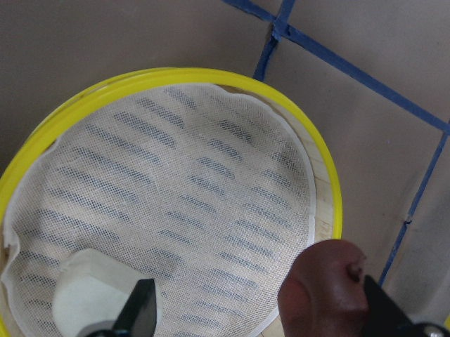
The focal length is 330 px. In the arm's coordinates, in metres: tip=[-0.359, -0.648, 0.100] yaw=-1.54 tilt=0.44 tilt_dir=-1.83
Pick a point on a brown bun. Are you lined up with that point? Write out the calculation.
Brown bun: pixel (323, 288)
Where the gripper would land: (198, 227)
Error right in the image ≈ 0.020 m
Error up in the image ≈ 0.009 m (as if seen from straight overhead; perspective puts the point's pixel below the landing spot)
Image right, in the arm's axes = (cos(yaw), sin(yaw)) = (cos(-1.54), sin(-1.54)) = (0.031, -1.000)
Image up, in the arm's axes = (-sin(yaw), cos(yaw)) = (1.000, 0.031)
Move = error right × image right + error up × image up = 0.020 × (0.031, -1.000) + 0.009 × (1.000, 0.031) = (0.010, -0.020) m
New position = tip + move = (-0.359, -0.648) + (0.010, -0.020) = (-0.349, -0.668) m
Distance to move = √(0.010² + (-0.020)²) = 0.022 m
Lined up (within 0.02 m)? 0.022 ≥ 0.02, so no
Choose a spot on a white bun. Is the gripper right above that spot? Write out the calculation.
White bun: pixel (92, 295)
Where the gripper would land: (198, 227)
Error right in the image ≈ -0.074 m
Error up in the image ≈ -0.030 m
Image right, in the arm's axes = (cos(yaw), sin(yaw)) = (cos(-1.54), sin(-1.54)) = (0.031, -1.000)
Image up, in the arm's axes = (-sin(yaw), cos(yaw)) = (1.000, 0.031)
Move = error right × image right + error up × image up = -0.074 × (0.031, -1.000) + (-0.030) × (1.000, 0.031) = (-0.032, 0.073) m
New position = tip + move = (-0.359, -0.648) + (-0.032, 0.073) = (-0.391, -0.575) m
Distance to move = √((-0.032)² + 0.073²) = 0.080 m
Lined up (within 0.02 m)? 0.080 ≥ 0.02, so no
